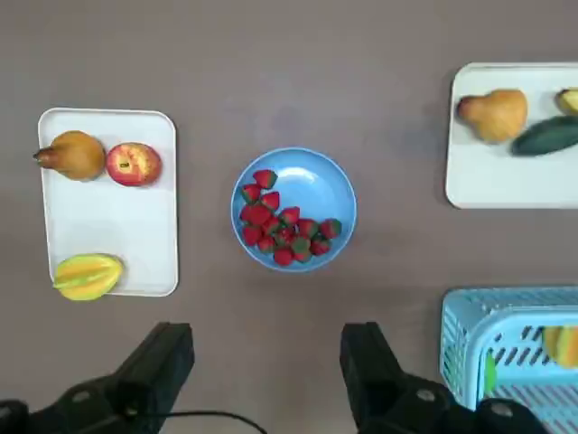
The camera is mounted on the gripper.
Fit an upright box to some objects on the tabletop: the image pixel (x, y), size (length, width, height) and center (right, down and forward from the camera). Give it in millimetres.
1. blue bowl: [310, 180]; [195, 194, 20]; [7, -12, 566] mm

